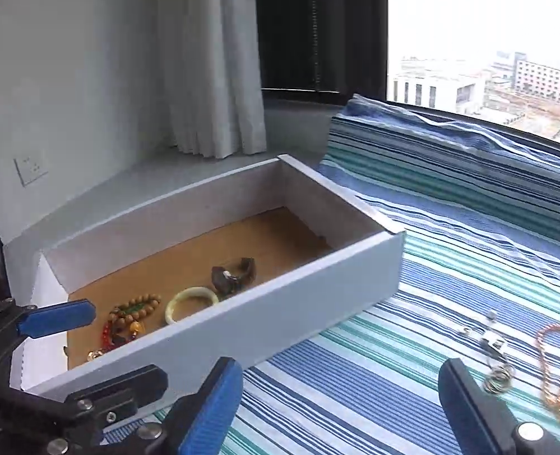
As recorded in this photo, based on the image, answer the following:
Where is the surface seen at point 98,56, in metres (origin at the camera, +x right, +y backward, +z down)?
(-0.564, -0.843, -0.521)

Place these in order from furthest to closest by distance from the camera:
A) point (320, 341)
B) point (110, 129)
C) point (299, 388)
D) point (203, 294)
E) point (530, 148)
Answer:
point (110, 129) > point (530, 148) > point (203, 294) > point (320, 341) > point (299, 388)

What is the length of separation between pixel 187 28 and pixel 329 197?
68.2 cm

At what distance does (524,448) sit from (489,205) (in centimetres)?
63.0

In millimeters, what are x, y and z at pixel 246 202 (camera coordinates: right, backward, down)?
(-61, -633, -47)

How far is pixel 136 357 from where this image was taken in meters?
0.290

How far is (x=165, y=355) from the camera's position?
0.305m

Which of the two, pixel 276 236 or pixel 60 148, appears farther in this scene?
pixel 60 148

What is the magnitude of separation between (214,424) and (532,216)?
2.141 ft

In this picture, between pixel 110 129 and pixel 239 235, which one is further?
pixel 110 129

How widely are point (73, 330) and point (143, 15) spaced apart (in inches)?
36.77

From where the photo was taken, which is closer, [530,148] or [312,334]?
[312,334]

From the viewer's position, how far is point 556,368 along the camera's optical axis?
283 mm

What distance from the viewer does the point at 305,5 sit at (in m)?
0.836

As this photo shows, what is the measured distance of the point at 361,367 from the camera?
1.153ft

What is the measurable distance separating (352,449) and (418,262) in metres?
0.304

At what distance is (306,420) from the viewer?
30.5 cm

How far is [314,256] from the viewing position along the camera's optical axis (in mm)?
524

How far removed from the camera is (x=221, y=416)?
0.094m

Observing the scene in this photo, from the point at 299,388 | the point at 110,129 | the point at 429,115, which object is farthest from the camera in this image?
the point at 110,129

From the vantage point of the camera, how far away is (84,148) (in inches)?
36.28

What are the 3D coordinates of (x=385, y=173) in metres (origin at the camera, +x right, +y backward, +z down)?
(0.225, -0.714, -0.121)

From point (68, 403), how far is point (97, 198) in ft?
2.974
